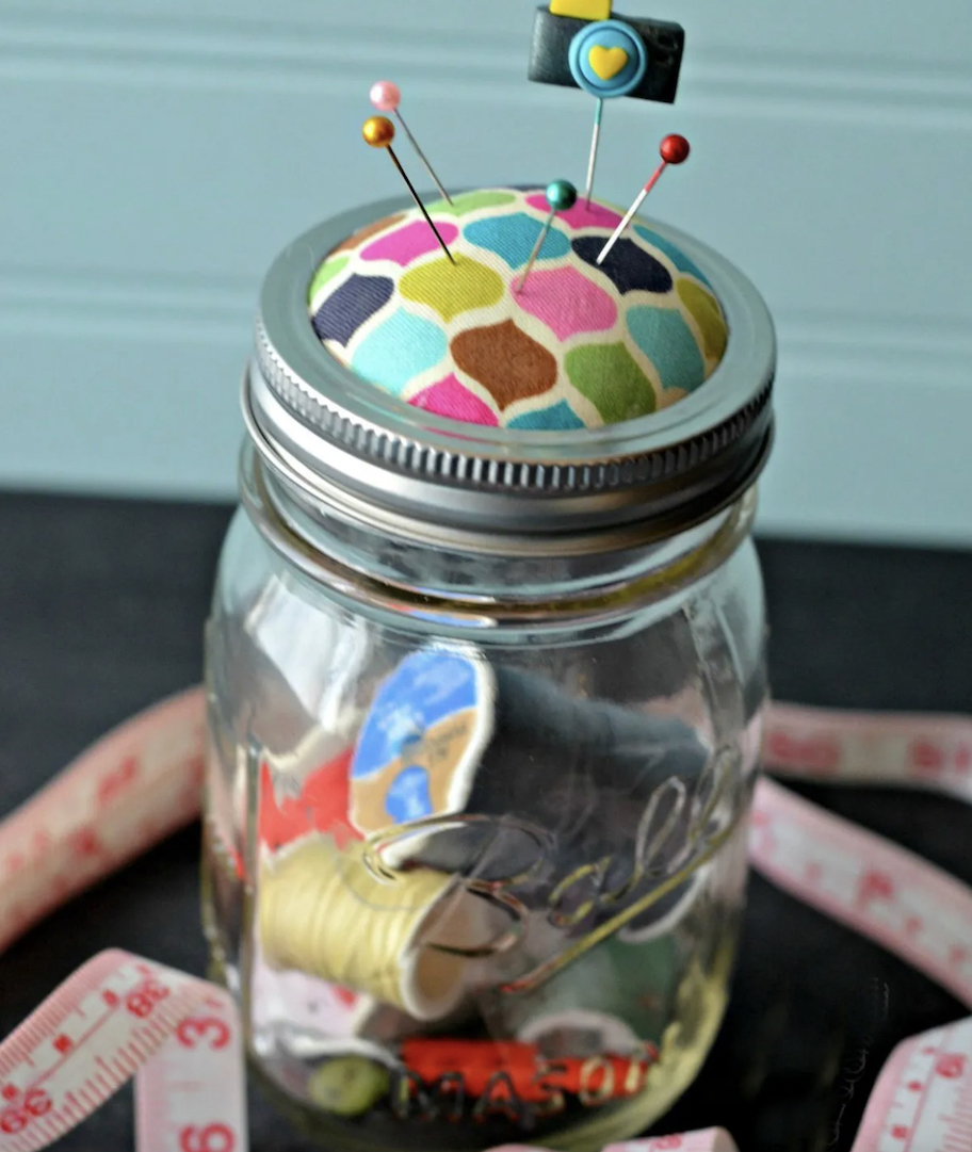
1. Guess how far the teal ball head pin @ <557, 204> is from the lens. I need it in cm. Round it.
approx. 32 centimetres
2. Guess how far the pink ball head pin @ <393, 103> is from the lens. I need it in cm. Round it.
approx. 33 centimetres
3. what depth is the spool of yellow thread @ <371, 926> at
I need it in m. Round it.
approx. 0.35 metres
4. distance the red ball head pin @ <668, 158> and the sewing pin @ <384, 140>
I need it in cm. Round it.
approx. 4 centimetres
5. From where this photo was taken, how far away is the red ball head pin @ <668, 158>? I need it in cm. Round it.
approx. 32 centimetres
